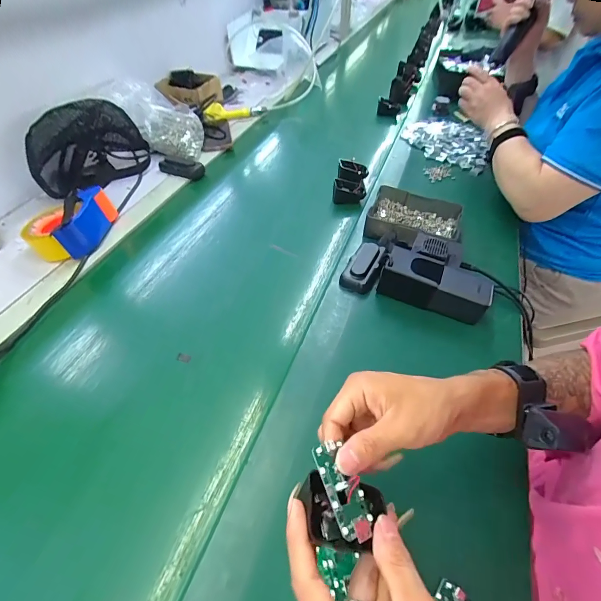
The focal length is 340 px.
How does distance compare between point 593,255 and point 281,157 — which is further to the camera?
point 281,157

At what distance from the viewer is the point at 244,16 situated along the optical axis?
4.060 feet

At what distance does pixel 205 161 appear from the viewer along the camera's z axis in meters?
0.841

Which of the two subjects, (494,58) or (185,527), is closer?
(185,527)

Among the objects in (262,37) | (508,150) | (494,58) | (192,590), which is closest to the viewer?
(192,590)

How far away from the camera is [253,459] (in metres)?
0.381

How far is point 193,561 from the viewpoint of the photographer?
13.01 inches

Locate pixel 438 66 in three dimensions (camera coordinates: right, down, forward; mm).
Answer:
(471, -800, 1173)

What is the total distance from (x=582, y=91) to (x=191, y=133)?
804 millimetres

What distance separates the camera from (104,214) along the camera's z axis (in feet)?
2.130

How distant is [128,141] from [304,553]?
3.016 feet

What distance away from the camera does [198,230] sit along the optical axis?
667mm

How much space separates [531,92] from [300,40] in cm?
72.6

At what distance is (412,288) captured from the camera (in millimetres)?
513

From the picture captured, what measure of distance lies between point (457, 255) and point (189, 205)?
0.571 metres

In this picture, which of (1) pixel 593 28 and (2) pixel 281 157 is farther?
(2) pixel 281 157

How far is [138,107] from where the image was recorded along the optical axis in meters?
0.802

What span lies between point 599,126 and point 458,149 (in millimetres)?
333

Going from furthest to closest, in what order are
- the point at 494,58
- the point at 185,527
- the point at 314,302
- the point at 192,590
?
the point at 494,58
the point at 314,302
the point at 185,527
the point at 192,590

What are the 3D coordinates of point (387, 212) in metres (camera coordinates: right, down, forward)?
(0.171, -0.173, 0.678)

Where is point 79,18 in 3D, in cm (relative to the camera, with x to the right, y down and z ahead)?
(-83.1, -106.1, 128.9)

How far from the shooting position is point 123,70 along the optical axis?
4.694ft

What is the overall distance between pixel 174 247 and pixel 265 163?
84.9cm
